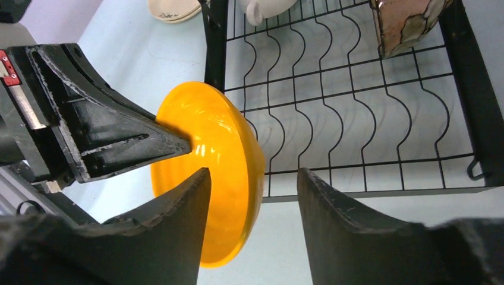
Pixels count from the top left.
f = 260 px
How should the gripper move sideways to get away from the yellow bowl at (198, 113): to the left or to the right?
right
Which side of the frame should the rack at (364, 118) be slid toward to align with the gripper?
left
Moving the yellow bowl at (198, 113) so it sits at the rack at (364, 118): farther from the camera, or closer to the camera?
farther
